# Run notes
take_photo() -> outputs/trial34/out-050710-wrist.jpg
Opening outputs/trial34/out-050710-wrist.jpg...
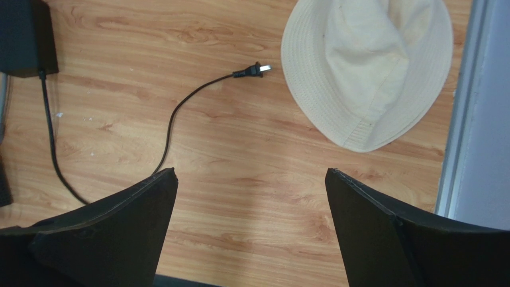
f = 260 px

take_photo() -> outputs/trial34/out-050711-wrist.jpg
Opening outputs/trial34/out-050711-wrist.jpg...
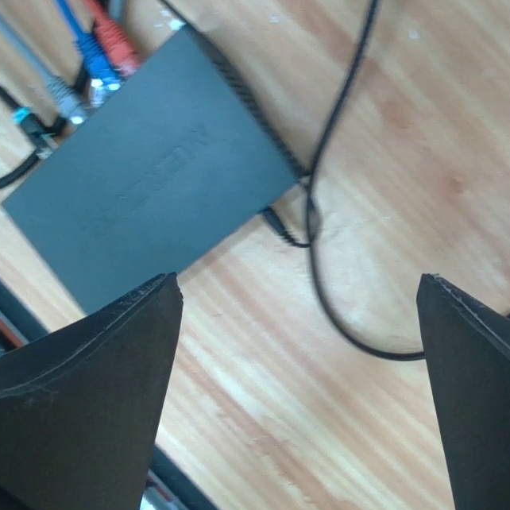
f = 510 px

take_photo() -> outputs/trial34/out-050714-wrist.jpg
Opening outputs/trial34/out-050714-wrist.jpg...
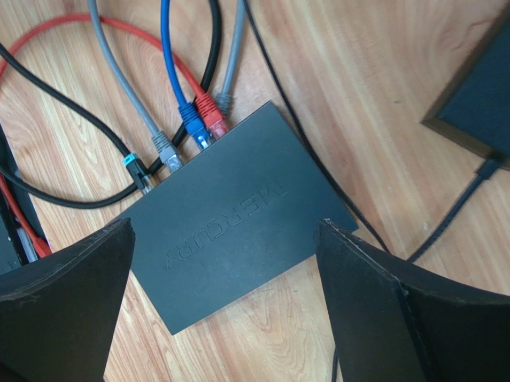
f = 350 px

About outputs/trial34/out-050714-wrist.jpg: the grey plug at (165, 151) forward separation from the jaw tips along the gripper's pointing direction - 102 millimetres
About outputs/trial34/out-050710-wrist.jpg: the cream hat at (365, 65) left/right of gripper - Right
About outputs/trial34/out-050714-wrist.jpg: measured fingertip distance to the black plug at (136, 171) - 135 millimetres
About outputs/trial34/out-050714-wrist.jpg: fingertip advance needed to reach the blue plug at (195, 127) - 107 millimetres
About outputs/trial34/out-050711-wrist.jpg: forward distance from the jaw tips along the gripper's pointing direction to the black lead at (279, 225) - 101 millimetres
